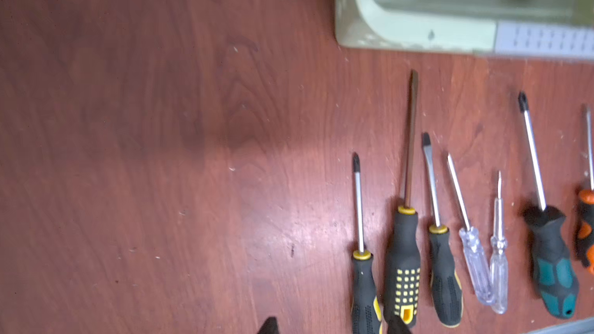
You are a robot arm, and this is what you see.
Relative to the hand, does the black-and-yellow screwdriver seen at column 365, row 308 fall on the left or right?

right

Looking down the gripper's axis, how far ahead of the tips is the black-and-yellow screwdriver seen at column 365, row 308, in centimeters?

8.1

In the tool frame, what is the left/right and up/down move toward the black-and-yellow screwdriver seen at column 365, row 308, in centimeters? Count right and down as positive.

2.4, 9.9

